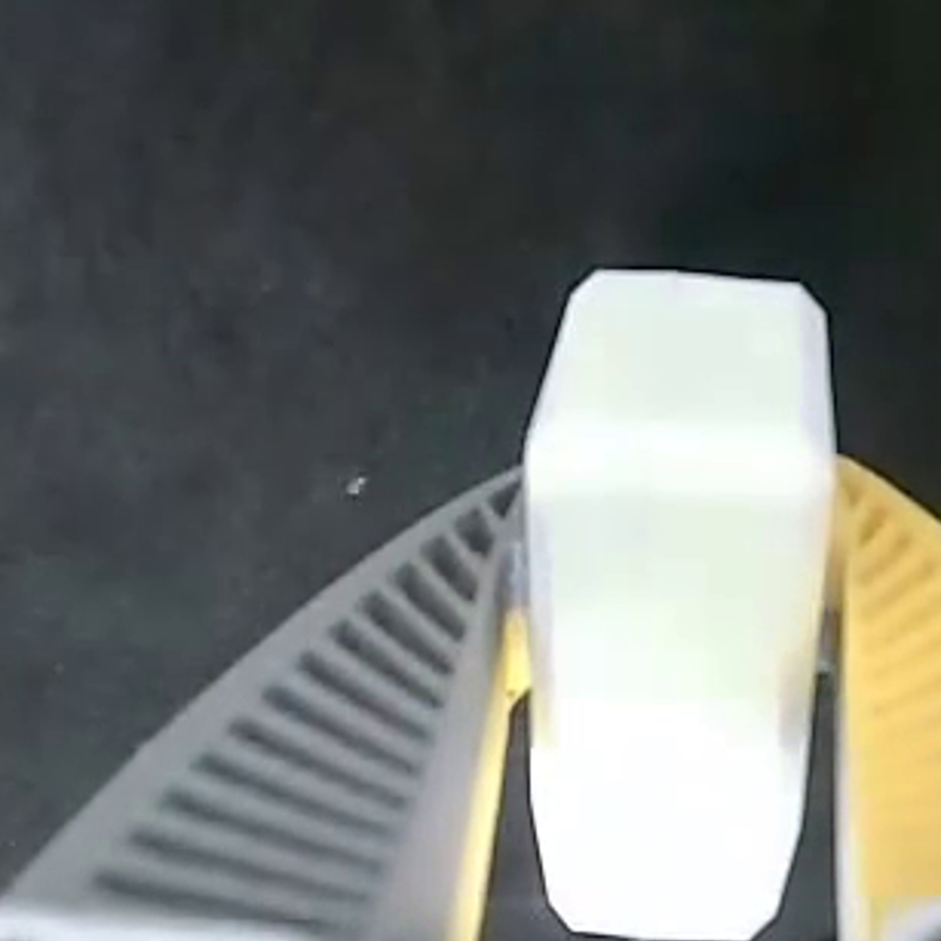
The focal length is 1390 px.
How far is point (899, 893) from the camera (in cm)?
8.1
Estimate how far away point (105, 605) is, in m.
0.147
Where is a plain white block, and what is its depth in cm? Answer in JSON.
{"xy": [681, 642], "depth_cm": 10.6}
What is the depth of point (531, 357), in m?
0.134
